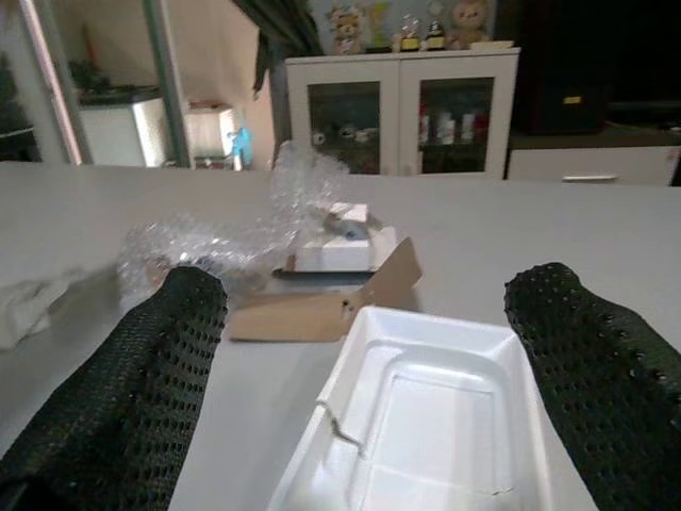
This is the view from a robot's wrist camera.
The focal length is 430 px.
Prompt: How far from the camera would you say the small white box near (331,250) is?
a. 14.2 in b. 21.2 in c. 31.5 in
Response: a.

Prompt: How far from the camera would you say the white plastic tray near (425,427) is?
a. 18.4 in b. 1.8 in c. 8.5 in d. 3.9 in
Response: c.

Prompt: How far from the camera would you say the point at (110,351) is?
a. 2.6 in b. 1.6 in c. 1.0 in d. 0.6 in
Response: a.

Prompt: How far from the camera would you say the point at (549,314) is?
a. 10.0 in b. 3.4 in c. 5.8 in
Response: b.

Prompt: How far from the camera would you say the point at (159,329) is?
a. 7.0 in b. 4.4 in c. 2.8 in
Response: c.

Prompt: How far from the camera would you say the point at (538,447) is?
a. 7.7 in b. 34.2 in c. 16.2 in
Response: a.

